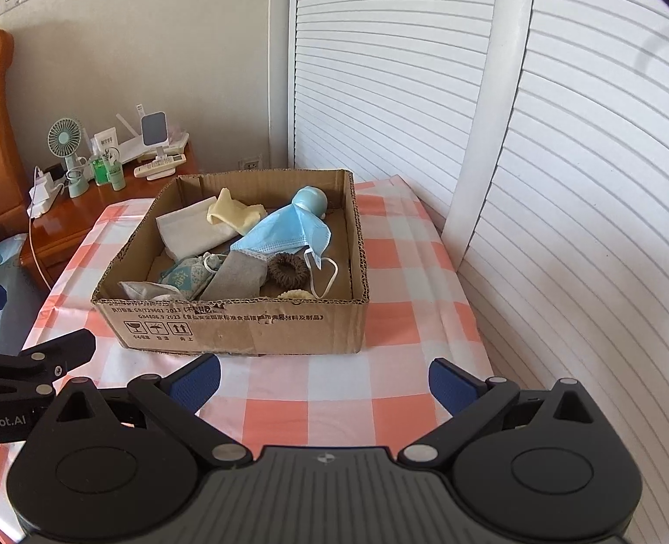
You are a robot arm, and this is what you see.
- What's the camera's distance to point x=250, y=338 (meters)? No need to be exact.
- 0.28 meters
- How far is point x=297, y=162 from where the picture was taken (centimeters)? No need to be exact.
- 105 centimeters
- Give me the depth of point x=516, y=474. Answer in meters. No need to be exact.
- 0.04 meters
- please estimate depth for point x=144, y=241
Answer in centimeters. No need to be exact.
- 34 centimeters
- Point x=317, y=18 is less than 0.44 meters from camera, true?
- no
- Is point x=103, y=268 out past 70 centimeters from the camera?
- no
